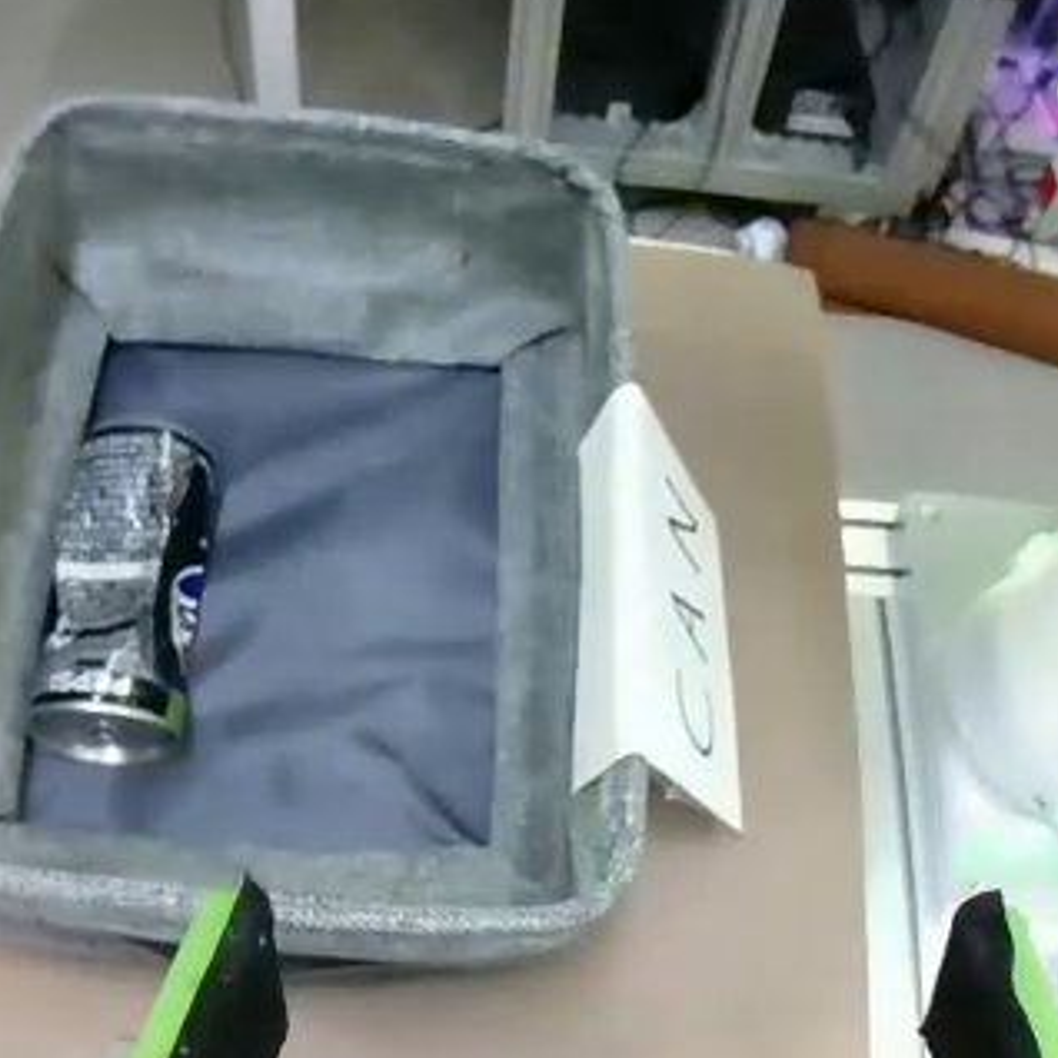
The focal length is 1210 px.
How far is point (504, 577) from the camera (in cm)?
42.4
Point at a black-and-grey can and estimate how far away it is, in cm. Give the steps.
Position in the image: (138, 517)
Endpoints: (104, 764), (145, 427)
Apparent span = sqrt((145 - 104)**2 + (764 - 427)**2) = 339 px
Physical span ~ 11.8 cm
Distance from the camera = focal length * physical span / apparent span = 1210 * 11.8 / 339 = 42.1 cm
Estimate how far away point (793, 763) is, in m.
0.40
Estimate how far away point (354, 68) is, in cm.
164.8
